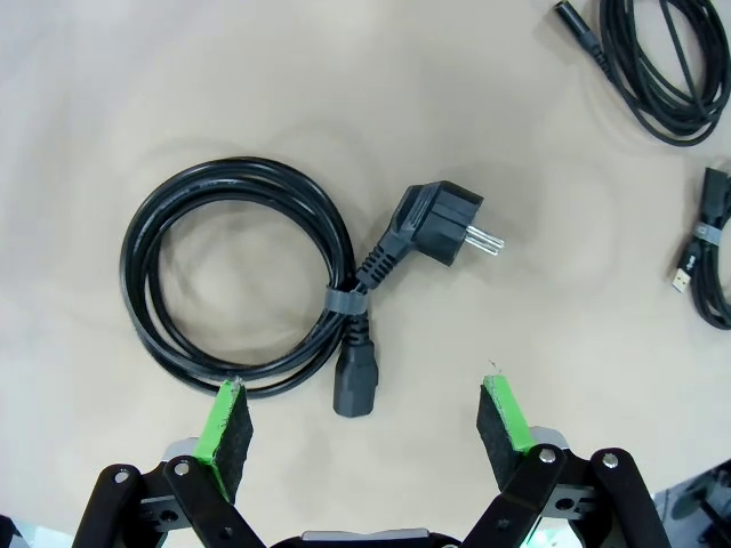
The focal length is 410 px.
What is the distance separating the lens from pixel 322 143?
20.0 centimetres

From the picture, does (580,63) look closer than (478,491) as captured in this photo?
Yes

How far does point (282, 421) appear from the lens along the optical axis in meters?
0.24

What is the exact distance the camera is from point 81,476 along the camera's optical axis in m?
0.25

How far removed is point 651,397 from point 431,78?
276 millimetres

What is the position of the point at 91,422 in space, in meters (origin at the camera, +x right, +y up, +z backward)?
(-0.192, -0.099, -0.235)

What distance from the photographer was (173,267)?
21.2 cm

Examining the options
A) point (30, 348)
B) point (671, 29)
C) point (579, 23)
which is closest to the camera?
point (671, 29)

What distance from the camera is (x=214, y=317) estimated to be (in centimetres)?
22.0

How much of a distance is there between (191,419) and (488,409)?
191mm

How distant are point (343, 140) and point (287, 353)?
0.11m

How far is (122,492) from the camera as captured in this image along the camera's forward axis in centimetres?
8.0

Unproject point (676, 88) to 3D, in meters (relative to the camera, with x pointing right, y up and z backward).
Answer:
(0.193, 0.120, -0.182)

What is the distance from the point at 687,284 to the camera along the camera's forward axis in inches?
9.18

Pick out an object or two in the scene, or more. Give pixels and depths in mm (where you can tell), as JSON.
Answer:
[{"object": "angled plug", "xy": [447, 223], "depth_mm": 182}, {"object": "power cord coil", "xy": [235, 280]}, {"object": "block connector", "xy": [352, 387], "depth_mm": 213}]

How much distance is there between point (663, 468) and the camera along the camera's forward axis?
28.0 cm

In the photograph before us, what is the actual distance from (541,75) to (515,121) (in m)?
0.03

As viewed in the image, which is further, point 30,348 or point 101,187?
point 30,348
